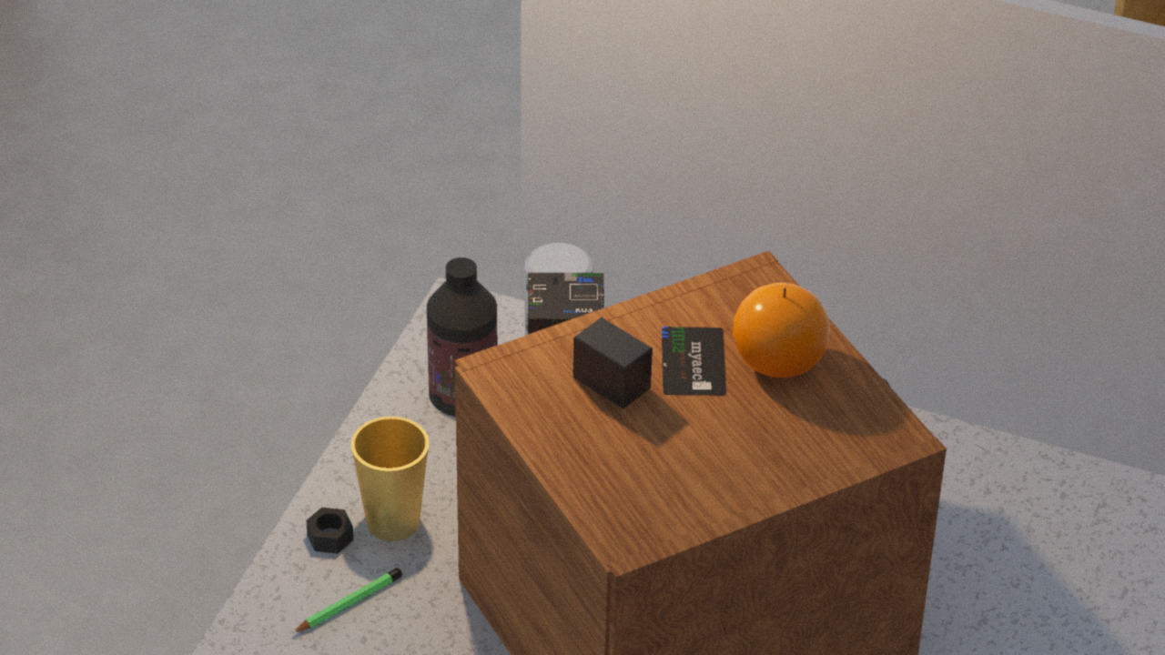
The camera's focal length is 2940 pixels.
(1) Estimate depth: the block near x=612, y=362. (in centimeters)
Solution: The camera's distance to the block near x=612, y=362 comes out to 247 cm.
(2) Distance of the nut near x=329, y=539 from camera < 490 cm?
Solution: yes
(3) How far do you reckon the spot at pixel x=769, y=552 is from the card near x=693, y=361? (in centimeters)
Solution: The spot at pixel x=769, y=552 and the card near x=693, y=361 are 20 cm apart.
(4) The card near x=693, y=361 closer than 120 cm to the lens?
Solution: no
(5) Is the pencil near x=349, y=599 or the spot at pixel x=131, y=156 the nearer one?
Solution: In the comparison between the pencil near x=349, y=599 and the spot at pixel x=131, y=156, the closer to the camera is the pencil near x=349, y=599.
